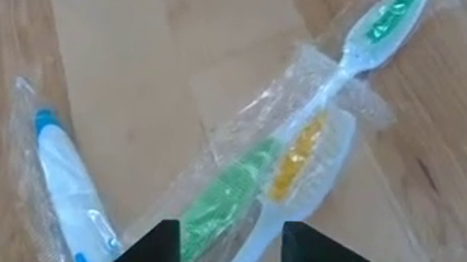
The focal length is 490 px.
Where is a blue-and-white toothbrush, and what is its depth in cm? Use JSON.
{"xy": [73, 199], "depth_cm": 15.4}
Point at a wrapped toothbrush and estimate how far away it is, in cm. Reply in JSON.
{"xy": [308, 148], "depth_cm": 14.5}
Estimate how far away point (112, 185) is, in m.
0.16
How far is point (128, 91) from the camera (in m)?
0.17
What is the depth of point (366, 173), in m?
0.14
